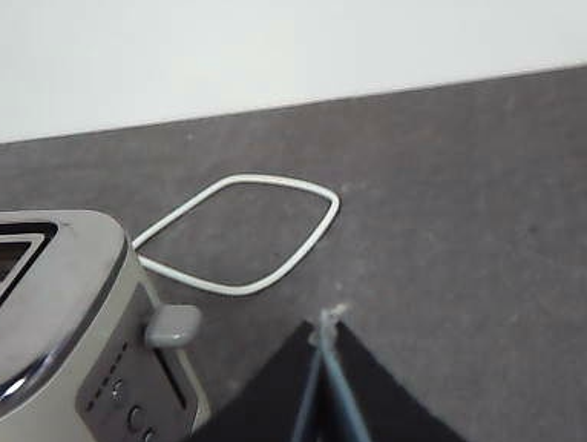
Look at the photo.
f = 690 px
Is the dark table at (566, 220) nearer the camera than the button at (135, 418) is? No.
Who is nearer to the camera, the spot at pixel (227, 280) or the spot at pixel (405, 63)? The spot at pixel (227, 280).
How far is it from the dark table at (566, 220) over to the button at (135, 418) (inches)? Approximately 15.0 inches.
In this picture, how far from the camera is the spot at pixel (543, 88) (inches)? Approximately 29.1 inches.
